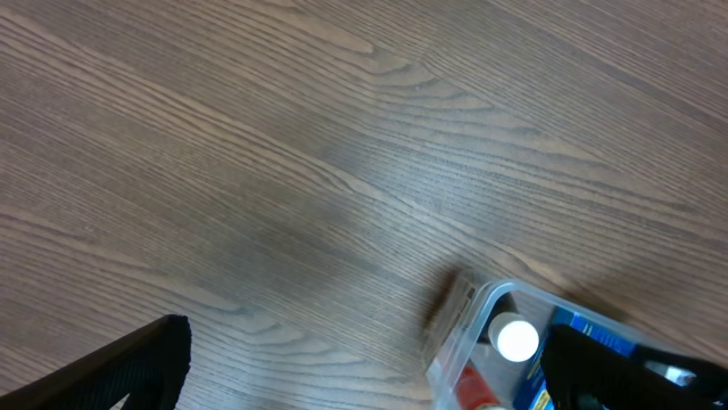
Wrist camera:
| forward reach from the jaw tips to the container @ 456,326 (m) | 0.16 |
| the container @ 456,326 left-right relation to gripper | right |
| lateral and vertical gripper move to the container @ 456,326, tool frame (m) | right: 0.08 / down: 0.15 |
